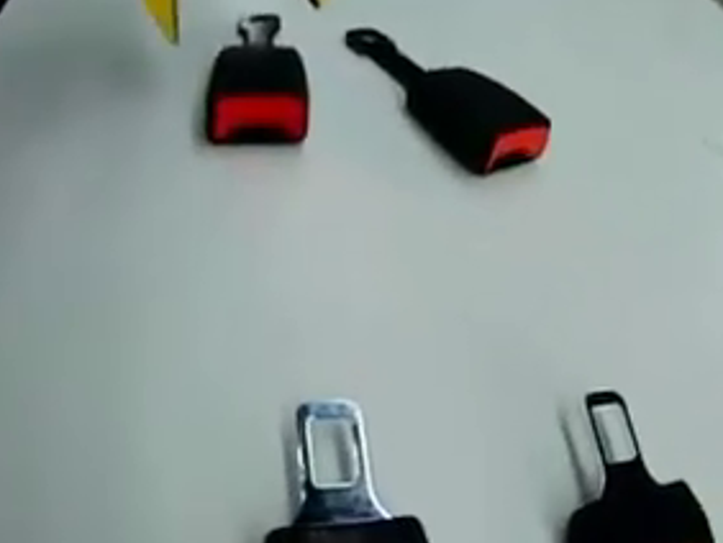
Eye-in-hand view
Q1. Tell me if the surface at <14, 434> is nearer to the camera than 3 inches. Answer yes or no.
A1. No.

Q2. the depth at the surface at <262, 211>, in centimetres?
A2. 23.5 centimetres.

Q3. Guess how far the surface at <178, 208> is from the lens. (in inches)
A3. 9.0 inches.

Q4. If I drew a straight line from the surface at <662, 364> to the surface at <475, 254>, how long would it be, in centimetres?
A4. 10.2 centimetres.

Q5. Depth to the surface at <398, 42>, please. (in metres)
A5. 0.360 metres.

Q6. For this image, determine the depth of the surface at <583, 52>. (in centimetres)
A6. 42.4 centimetres.

